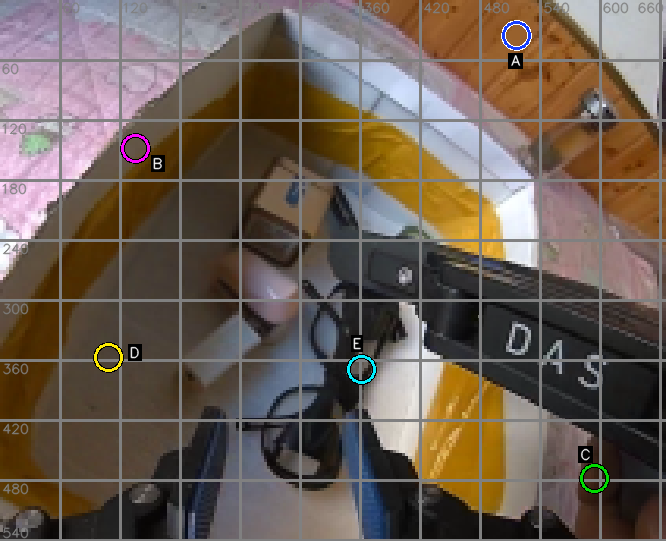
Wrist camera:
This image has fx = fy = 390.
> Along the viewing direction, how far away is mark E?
26.2cm or so.
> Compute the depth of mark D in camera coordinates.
Maybe 19.5cm.
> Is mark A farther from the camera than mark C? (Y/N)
Y.
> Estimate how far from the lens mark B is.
That's 14.3cm.
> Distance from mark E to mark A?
That's roughly 60.6cm.
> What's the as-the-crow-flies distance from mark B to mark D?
Around 12.3cm, point to point.
